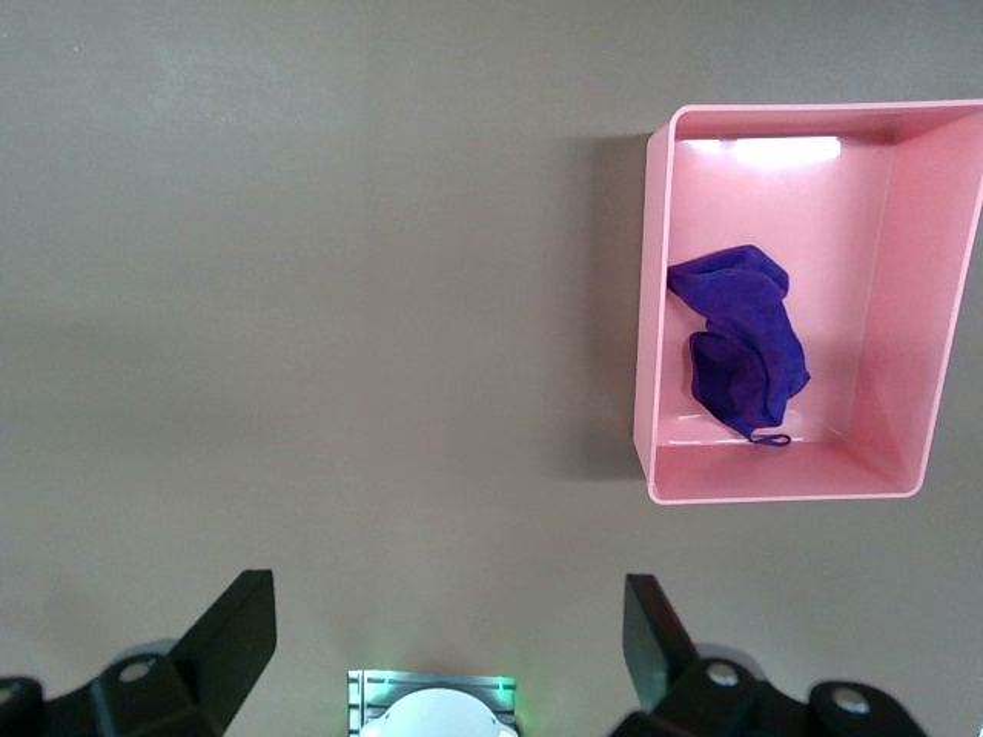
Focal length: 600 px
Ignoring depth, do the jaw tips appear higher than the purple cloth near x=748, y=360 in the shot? no
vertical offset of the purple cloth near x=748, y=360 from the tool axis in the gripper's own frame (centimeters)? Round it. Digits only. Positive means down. -3
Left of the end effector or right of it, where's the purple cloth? right
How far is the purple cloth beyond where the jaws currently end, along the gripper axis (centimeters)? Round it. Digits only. 36
